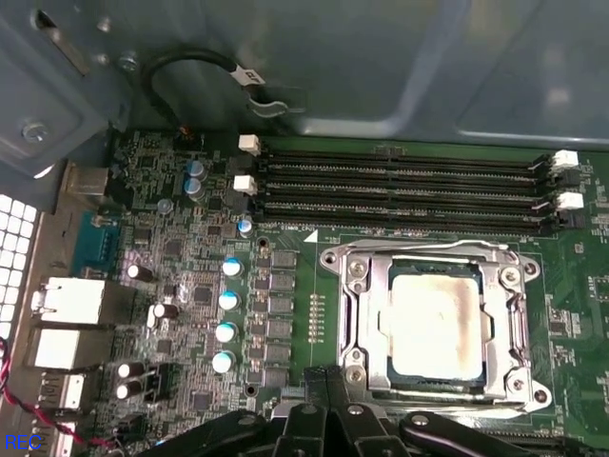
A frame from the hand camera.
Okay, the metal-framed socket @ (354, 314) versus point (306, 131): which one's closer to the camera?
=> The metal-framed socket @ (354, 314).
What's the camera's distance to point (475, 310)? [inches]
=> 6.5 inches.
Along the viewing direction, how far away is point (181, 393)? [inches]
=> 6.5 inches.
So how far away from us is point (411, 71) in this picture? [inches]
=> 5.8 inches.
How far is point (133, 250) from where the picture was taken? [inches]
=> 7.1 inches.
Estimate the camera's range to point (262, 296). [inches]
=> 6.8 inches.
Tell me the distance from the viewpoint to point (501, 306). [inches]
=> 6.5 inches.
